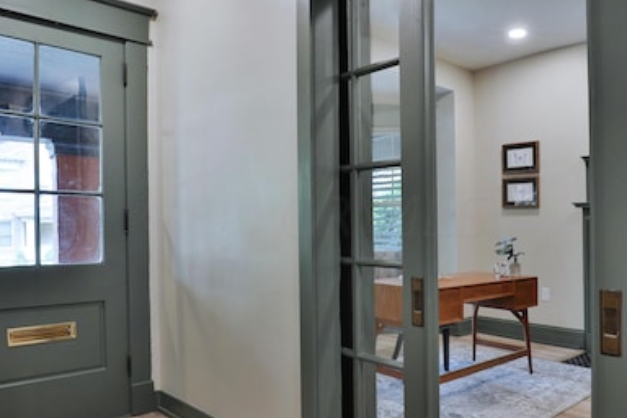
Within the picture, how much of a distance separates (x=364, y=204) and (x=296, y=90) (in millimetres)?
569

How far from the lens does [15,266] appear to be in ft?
9.74

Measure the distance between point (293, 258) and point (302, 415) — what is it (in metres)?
0.65

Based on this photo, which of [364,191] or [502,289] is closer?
[364,191]

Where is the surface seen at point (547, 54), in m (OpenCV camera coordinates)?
(2.25, -1.48, 4.70)

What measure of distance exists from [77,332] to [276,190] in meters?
1.60

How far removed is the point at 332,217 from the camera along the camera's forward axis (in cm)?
216

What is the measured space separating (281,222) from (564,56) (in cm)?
367

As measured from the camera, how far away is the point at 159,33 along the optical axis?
3349mm

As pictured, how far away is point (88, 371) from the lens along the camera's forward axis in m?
3.13

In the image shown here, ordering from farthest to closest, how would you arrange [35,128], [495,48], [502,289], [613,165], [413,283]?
[495,48], [502,289], [35,128], [413,283], [613,165]

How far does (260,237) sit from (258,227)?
0.05m

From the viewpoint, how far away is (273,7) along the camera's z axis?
2372 millimetres

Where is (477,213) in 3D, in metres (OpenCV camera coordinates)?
(1.76, 0.04, 5.31)

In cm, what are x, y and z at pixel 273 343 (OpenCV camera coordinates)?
(-17, 61, 237)

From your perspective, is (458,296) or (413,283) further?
(458,296)

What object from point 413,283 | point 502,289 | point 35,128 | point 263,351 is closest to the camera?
point 413,283

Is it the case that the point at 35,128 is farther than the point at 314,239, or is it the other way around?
the point at 35,128

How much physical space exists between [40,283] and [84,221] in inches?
15.7

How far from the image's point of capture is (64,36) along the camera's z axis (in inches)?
123

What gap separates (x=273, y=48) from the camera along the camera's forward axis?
7.78 ft

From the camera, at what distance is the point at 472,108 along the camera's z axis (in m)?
5.36

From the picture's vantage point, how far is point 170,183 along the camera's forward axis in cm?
323
